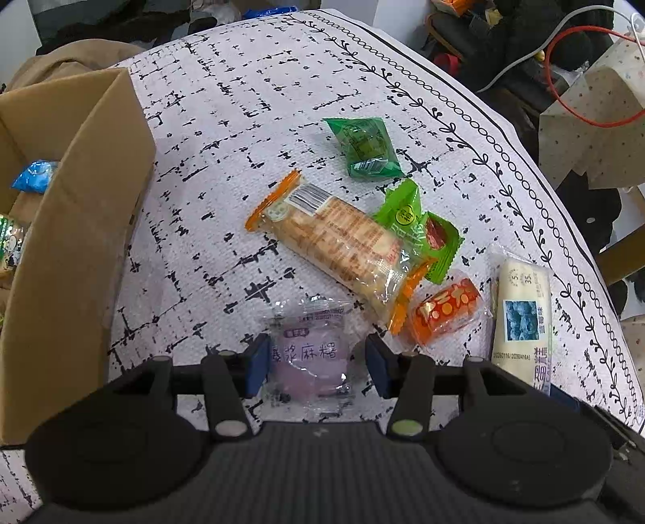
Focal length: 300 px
> Could you estimate how far the light green packet at (419, 230) is from the camera? (in cm) Roughly is fine. Just the number. If it isn't there, say "unknown".
16
> The orange-red packet at (446, 308) from the point at (442, 471), distance? (in cm) Roughly is fine. Just the number. If it isn't there, say "unknown".
12
> Find a purple mochi packet. Give the pixel, then the depth in cm. If it isn't there, say "unknown".
(311, 359), 14 cm
